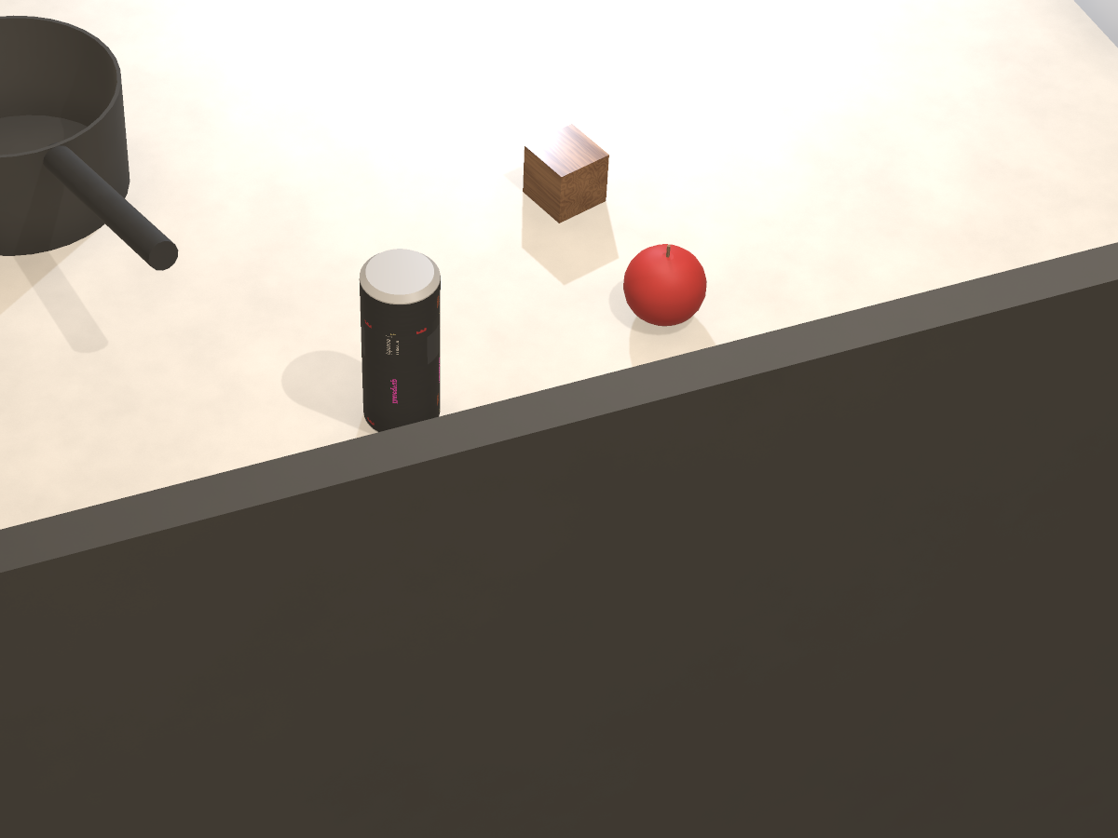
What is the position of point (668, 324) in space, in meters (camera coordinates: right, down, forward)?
(0.079, -0.068, 1.666)

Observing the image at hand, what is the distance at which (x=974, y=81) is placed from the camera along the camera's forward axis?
1904mm

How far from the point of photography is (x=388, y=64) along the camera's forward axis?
6.199 ft

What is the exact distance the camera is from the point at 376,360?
154.3 centimetres

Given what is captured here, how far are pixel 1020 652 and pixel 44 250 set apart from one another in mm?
878

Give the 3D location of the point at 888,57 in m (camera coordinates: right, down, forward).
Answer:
(0.273, -0.300, 1.923)

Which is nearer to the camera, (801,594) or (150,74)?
(801,594)

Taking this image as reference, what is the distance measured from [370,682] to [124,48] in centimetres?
107.2

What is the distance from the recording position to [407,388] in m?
1.56

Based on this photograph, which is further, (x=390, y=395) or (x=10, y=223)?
(x=10, y=223)

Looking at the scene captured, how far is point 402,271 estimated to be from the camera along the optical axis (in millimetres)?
1515

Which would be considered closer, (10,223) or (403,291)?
(403,291)

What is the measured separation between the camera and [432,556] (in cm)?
89.9

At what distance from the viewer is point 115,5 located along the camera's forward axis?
1.93m

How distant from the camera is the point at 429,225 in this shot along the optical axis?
1752 millimetres

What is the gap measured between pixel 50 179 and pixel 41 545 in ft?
2.93

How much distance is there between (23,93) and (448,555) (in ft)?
3.36
